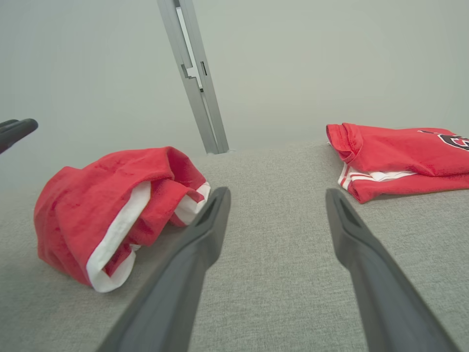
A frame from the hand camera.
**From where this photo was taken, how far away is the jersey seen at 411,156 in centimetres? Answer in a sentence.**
In camera coordinates, the jersey seen at 411,156 has a depth of 31.5 cm.

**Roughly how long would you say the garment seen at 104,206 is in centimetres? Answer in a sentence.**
Physically, the garment seen at 104,206 is about 16.7 cm in length.

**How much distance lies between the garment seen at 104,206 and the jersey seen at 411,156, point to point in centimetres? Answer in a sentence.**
The Euclidean distance from the garment seen at 104,206 to the jersey seen at 411,156 measures 34.6 cm.

